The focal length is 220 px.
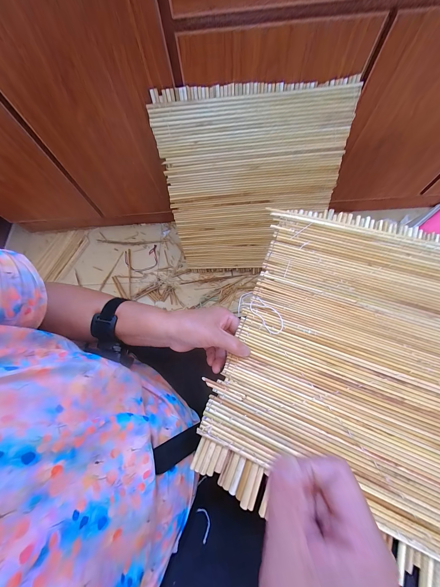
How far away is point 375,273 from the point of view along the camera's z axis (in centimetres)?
30.9

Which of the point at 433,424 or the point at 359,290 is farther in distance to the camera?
the point at 359,290

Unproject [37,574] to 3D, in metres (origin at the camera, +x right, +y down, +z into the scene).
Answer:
(-0.121, 0.186, 0.143)

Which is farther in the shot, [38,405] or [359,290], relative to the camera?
[359,290]

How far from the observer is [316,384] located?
26.7 centimetres

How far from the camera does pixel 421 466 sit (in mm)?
221

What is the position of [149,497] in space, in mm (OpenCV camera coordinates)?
(-76, 219, 231)

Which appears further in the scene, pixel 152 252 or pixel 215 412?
pixel 152 252

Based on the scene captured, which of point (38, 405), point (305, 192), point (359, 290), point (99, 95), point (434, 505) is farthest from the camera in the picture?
point (305, 192)

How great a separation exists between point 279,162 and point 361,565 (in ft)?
2.15

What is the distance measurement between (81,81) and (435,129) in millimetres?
879

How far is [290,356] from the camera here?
285mm

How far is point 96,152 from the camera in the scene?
1.947 ft

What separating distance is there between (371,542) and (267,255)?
11.82 inches

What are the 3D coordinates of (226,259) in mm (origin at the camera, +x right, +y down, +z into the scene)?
(23, -121, 761)

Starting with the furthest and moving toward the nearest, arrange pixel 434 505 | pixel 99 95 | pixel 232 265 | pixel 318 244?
pixel 232 265, pixel 99 95, pixel 318 244, pixel 434 505

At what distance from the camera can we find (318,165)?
1.823 ft

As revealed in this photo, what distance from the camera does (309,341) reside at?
289 millimetres

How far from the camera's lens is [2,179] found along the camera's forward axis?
646 mm

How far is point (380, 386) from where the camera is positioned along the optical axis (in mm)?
255

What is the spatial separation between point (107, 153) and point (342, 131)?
1.980 ft

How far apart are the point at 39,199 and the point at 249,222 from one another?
2.304ft

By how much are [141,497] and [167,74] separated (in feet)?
2.41
